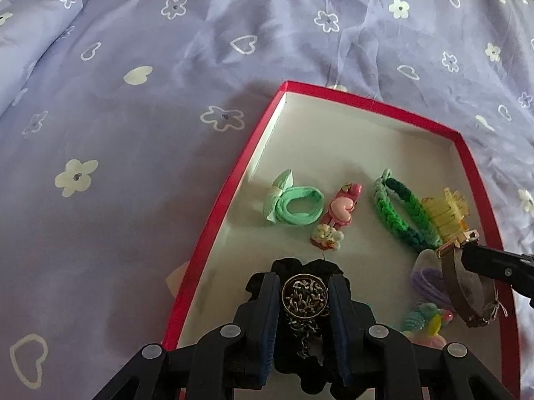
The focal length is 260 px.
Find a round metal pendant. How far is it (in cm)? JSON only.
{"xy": [304, 292], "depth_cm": 12.3}
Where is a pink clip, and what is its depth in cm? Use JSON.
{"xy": [326, 236], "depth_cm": 17.2}
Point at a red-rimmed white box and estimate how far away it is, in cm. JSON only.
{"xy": [335, 138], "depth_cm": 24.7}
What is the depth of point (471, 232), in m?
0.149
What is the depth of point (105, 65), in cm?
23.1
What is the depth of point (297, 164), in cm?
21.8
